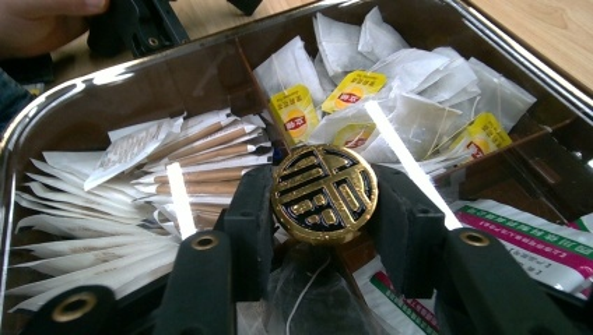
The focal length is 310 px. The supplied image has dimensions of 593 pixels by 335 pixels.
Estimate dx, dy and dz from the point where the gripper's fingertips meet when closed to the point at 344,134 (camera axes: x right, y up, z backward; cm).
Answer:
(1.4, 2.2, -3.1)

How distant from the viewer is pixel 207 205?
0.421 feet

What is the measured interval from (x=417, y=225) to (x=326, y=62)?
0.13 m

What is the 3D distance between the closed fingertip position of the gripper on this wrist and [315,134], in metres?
0.04

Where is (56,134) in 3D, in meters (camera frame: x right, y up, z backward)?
(-0.133, 0.018, -0.167)

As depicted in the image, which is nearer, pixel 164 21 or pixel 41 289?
pixel 41 289

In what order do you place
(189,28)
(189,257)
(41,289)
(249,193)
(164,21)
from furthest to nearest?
(189,28)
(164,21)
(41,289)
(249,193)
(189,257)

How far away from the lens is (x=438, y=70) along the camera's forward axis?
6.06 inches

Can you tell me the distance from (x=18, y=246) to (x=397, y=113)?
17.4cm

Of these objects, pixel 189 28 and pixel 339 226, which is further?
pixel 189 28

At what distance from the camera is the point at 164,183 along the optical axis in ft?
0.47

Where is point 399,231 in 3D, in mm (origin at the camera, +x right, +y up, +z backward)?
(26, -16, -76)

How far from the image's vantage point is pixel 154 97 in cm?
18.7

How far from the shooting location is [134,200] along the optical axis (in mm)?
136

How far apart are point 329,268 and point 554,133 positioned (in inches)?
4.78

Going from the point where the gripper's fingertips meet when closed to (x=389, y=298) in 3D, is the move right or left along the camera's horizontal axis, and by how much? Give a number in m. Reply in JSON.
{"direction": "right", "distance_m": 0.031}

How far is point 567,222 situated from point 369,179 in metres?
0.13

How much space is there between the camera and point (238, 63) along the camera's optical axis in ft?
0.62

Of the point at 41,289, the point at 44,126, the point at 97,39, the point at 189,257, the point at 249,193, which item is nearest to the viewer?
the point at 189,257

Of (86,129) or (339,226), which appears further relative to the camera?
(86,129)

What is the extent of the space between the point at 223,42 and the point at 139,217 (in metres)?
0.11

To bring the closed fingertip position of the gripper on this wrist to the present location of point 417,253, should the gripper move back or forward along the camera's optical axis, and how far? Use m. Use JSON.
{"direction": "back", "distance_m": 0.040}

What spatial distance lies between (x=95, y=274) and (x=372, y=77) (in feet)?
0.50

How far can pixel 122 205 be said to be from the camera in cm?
13.4

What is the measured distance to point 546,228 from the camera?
0.394ft

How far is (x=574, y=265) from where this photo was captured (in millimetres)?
102

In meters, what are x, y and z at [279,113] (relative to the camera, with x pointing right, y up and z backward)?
(-0.010, 0.031, -0.176)
